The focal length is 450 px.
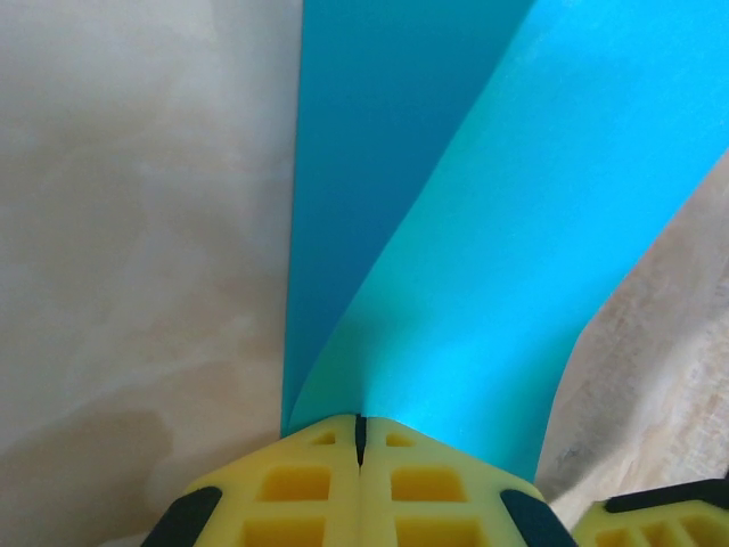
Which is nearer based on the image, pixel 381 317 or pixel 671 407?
pixel 381 317

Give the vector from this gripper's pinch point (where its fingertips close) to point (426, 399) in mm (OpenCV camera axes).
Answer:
(15, -6, 10)

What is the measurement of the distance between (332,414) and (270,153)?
0.169 feet

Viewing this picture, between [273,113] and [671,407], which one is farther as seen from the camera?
[671,407]

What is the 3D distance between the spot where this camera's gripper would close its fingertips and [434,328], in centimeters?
2.8

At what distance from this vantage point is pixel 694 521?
0.125 metres

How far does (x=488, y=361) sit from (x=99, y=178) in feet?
0.307

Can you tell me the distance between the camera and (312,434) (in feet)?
0.265

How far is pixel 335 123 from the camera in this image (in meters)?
0.070

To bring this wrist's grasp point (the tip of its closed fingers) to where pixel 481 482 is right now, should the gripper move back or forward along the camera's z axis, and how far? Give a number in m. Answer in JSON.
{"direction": "back", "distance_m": 0.029}

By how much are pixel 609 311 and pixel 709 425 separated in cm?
20.5

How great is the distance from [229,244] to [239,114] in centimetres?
1.9

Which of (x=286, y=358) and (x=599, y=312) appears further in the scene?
(x=599, y=312)

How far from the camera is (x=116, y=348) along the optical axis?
63mm

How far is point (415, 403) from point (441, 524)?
4.5 centimetres

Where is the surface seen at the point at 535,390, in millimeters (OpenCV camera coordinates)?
(54, 34, 134)

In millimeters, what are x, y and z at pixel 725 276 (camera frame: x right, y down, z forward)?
(178, -1, 214)

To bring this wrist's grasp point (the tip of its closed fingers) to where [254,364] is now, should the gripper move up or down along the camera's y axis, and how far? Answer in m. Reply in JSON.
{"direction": "up", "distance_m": 0.019}

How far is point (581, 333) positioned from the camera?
0.144 meters

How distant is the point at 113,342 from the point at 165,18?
4.3 cm

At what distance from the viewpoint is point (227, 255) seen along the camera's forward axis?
2.70 inches

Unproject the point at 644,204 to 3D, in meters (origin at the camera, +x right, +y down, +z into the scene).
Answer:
(0.091, -0.023, 0.140)

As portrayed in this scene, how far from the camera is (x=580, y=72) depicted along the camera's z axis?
0.096 metres

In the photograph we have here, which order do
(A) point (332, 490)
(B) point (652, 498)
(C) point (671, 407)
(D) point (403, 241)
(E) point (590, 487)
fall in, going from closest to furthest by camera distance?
1. (A) point (332, 490)
2. (D) point (403, 241)
3. (B) point (652, 498)
4. (E) point (590, 487)
5. (C) point (671, 407)

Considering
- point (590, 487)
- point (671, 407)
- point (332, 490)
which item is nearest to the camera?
point (332, 490)

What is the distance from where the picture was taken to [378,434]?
81 mm

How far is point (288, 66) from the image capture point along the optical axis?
66mm
